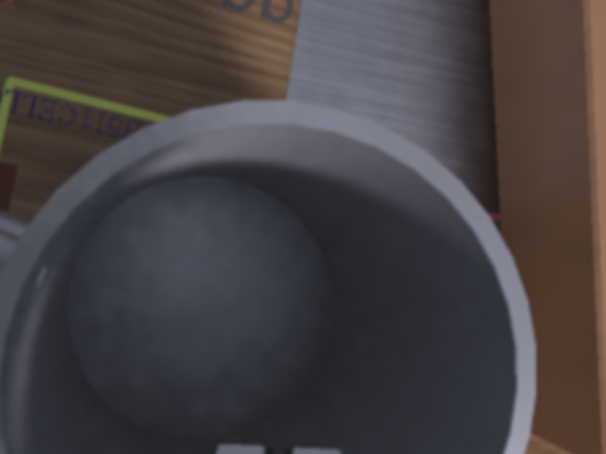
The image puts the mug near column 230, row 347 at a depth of 193 mm.
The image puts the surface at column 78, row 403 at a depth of 156 mm.
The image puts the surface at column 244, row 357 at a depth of 194 mm.
